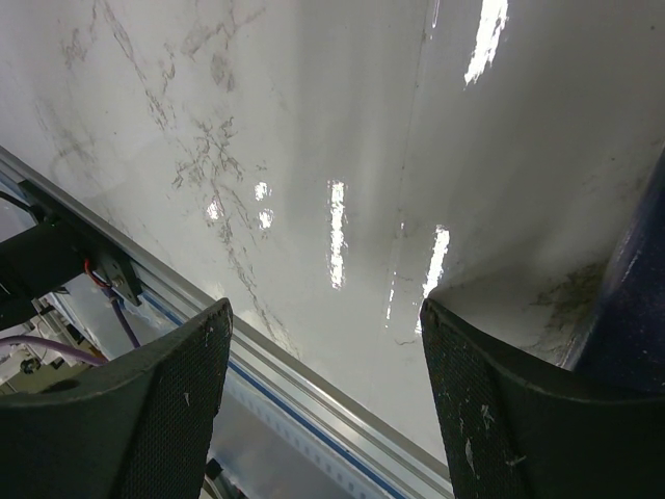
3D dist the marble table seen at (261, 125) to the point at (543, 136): 9.8cm
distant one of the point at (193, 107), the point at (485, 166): the point at (193, 107)
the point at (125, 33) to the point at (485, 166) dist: 16.5cm
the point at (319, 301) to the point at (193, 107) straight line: 10.4cm
